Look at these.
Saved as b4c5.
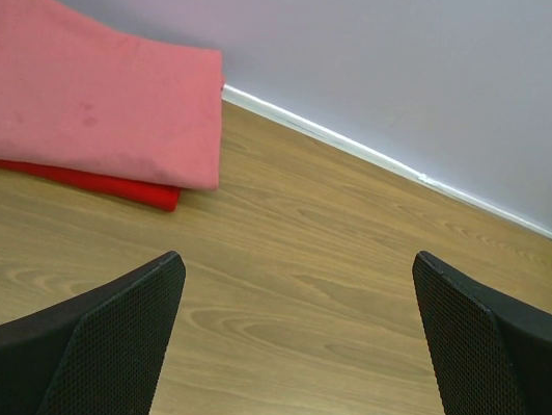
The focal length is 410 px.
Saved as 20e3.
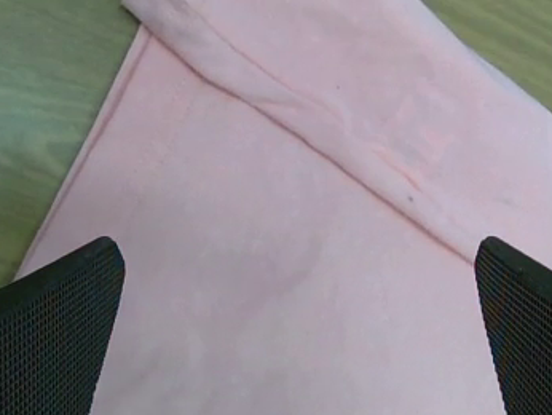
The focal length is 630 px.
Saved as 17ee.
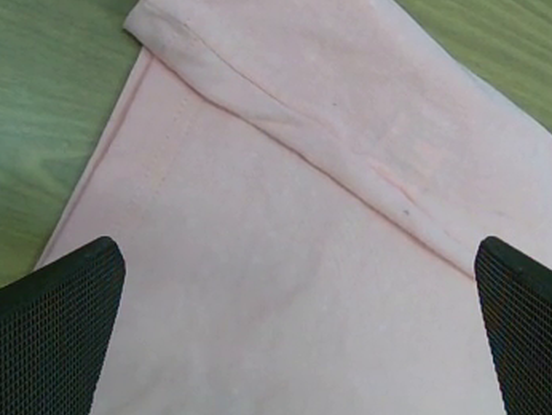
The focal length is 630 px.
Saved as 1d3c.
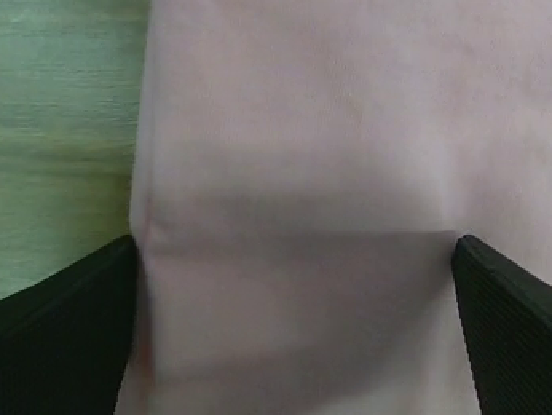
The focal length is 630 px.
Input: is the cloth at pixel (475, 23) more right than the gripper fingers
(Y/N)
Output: Y.
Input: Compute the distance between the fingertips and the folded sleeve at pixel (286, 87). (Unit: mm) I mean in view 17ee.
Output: 125 mm.
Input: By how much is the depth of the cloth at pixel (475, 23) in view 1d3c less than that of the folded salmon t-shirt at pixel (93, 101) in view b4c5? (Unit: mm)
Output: 279 mm.
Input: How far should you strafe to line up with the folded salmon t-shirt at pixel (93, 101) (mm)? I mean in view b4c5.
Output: Left by 224 mm.
